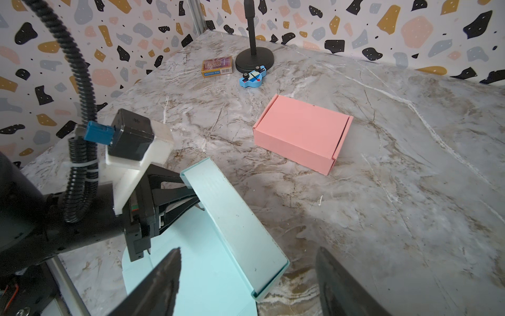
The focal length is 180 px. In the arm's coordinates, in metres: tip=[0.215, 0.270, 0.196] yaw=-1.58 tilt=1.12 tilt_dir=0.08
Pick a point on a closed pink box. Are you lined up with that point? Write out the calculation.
Closed pink box: pixel (300, 134)
Spot straight below the gripper: (261, 273)
Offset right in the image ≈ 0.073 m
Offset up in the image ≈ 0.199 m
Image right, in the arm's axes = (cos(yaw), sin(yaw)) = (cos(-1.58), sin(-1.58)) = (-0.009, -1.000)
Image up, in the arm's axes = (-sin(yaw), cos(yaw)) = (1.000, -0.009)
Move = offset right × image right + offset up × image up = 0.073 × (-0.009, -1.000) + 0.199 × (1.000, -0.009) = (0.198, -0.075) m
New position = tip + move = (0.215, 0.270) + (0.198, -0.075) = (0.413, 0.195) m
Length of the move = √(0.198² + (-0.075)²) = 0.212 m
Lined up (within 0.02 m)? 0.212 ≥ 0.02, so no
